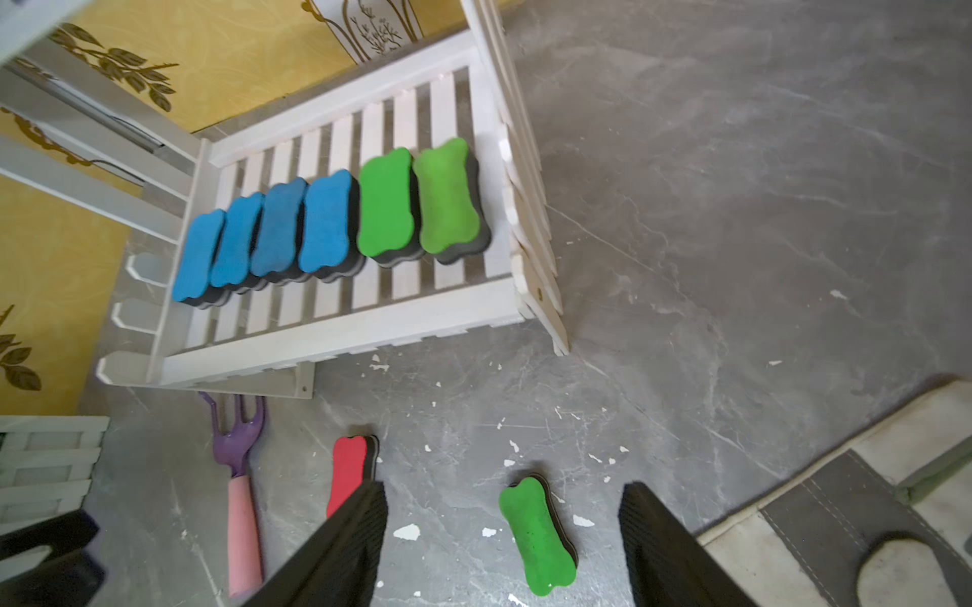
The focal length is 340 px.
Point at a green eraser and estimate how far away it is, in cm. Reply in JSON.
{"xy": [524, 502], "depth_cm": 26.8}
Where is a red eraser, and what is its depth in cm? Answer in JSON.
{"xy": [356, 449], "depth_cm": 32.4}
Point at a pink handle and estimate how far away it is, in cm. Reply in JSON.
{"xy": [241, 534], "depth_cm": 34.0}
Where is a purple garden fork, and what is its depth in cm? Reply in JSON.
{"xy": [231, 445], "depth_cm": 38.7}
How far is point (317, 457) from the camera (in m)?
0.359
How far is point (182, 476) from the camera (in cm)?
40.8
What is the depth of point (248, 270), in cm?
24.5
